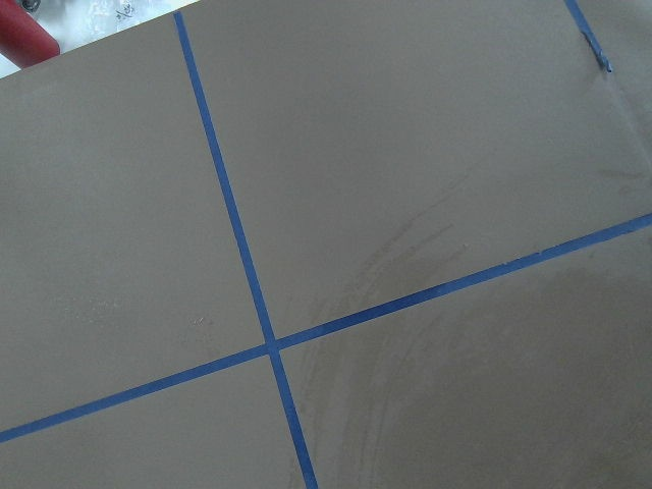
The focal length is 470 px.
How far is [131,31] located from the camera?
54.7cm

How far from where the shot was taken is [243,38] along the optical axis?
0.527 m

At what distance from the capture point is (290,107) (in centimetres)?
50.3

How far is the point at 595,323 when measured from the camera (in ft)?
1.387

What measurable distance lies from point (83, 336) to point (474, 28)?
514 mm

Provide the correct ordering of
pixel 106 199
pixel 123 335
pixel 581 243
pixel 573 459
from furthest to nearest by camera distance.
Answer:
pixel 106 199 → pixel 123 335 → pixel 581 243 → pixel 573 459

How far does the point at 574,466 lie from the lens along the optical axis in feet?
1.319

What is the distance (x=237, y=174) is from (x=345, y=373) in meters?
0.229

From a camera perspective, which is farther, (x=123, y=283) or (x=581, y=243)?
(x=123, y=283)

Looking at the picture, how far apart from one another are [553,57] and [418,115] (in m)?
0.148

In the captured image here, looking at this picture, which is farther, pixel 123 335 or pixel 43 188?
pixel 43 188

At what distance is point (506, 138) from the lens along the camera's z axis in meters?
0.467

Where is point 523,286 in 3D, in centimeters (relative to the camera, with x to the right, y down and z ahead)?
(18.1, 3.7, 43.7)

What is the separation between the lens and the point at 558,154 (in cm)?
45.8

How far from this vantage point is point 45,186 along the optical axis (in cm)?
52.0

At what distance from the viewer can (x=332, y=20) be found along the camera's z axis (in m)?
0.518

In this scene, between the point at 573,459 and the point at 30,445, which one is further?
the point at 30,445

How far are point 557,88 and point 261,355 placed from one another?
393 mm

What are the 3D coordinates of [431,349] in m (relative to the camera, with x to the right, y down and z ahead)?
(0.096, 0.095, 0.436)

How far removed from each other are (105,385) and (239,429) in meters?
0.143

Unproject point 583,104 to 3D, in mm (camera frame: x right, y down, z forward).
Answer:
(252, -140, 465)

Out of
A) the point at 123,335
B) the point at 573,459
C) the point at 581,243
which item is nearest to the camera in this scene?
the point at 573,459

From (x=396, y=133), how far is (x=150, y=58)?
0.964 ft
